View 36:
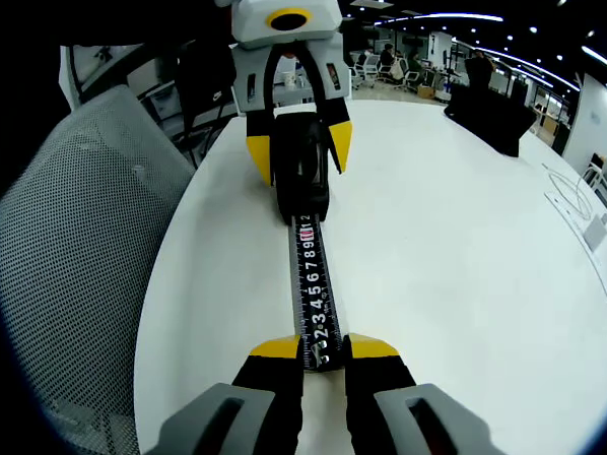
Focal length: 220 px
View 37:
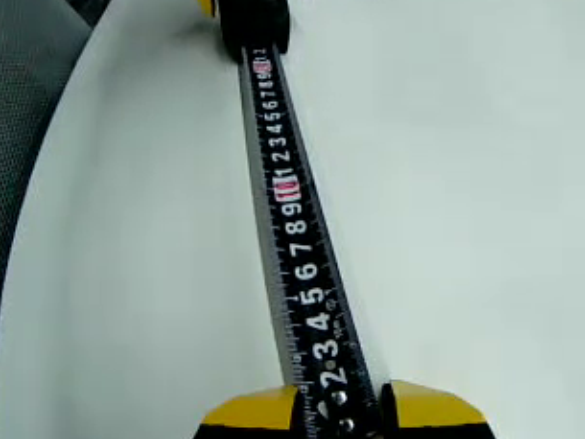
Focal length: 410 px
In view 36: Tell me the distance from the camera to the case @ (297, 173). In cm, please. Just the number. 16.2
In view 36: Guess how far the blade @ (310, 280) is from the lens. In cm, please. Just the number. 14.5
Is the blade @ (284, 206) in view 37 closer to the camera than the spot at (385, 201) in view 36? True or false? true
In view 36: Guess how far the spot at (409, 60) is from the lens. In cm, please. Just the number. 301.2
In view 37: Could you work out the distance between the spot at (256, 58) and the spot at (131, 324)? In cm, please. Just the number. 17.0
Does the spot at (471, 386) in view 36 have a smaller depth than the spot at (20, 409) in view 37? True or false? true
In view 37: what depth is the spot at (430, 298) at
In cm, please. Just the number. 14.7
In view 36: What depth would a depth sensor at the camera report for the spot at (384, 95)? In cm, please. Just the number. 310.5
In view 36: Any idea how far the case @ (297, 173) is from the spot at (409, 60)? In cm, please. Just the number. 491.2
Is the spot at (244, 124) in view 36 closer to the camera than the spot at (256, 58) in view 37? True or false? false
